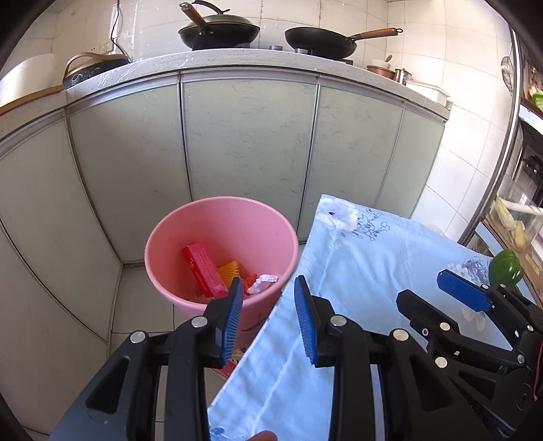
<question>camera to the spot at <150, 70> distance pls
Use a full sentence.</question>
<answer>The depth at the spot at <150, 70> is 34.4 centimetres.</answer>
<question>Tell me how far it is between the spot at <274, 51> and the spot at <370, 170>. Use a full sentence.</question>
<answer>The 3D distance between the spot at <274, 51> and the spot at <370, 170> comes to 57.5 centimetres.</answer>
<question>Compared with the spot at <370, 170>, is the spot at <274, 51> closer to the camera? True or false?</question>
<answer>True.</answer>
<question>Need depth of the spot at <117, 289> from the camera. Use a full sentence.</question>
<answer>The distance from the camera to the spot at <117, 289> is 65.2 centimetres.</answer>
<question>Between the spot at <153, 129> and the spot at <312, 341>, what's closest to the camera? Use a full sentence.</question>
<answer>Of the spot at <153, 129> and the spot at <312, 341>, nearest the camera position is the spot at <312, 341>.</answer>
<question>Distance from camera to the spot at <224, 357>: does it exceed 10 centimetres? True or false?</question>
<answer>False.</answer>
